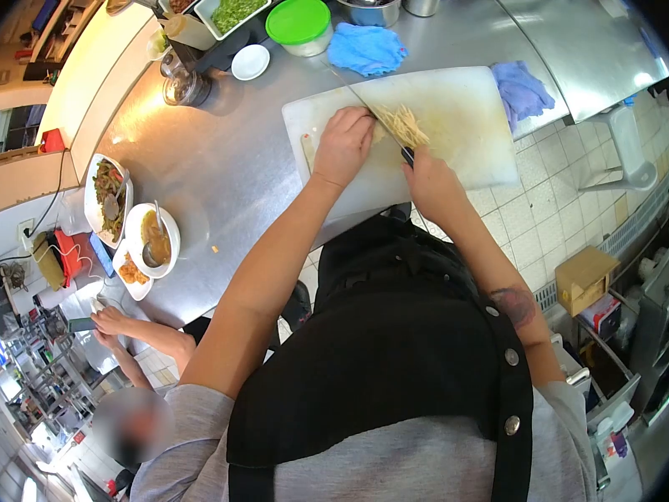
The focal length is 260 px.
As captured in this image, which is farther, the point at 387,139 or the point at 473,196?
the point at 473,196

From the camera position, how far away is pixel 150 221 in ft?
1.567

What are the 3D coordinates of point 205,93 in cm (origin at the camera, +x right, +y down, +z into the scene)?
(-24.3, -30.7, 38.2)

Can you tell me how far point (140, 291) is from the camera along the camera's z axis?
0.537 m

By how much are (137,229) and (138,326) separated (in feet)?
1.027

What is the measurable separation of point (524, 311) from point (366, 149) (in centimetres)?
30.9

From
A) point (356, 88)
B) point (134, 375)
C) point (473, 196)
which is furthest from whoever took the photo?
point (473, 196)

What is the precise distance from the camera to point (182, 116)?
41.4cm

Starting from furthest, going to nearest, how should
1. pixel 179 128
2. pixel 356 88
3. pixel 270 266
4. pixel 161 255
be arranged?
1. pixel 161 255
2. pixel 179 128
3. pixel 356 88
4. pixel 270 266

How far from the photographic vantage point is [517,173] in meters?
0.339

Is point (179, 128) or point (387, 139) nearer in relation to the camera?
point (387, 139)

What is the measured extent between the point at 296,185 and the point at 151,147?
37.0 centimetres

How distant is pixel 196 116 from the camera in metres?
0.412

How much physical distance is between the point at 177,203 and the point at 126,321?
431 mm

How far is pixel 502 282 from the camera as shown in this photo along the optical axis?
0.258 meters

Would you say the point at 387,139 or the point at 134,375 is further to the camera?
the point at 134,375

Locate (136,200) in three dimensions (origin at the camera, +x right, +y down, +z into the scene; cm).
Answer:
(-50.6, -13.6, 50.8)

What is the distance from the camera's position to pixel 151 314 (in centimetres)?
59.9

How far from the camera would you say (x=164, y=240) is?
48.2cm

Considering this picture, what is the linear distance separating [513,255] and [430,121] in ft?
3.868

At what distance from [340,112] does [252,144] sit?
0.179m

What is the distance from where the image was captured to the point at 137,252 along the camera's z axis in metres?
0.478

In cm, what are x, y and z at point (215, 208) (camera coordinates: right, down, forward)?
(-23.4, -8.6, 46.6)
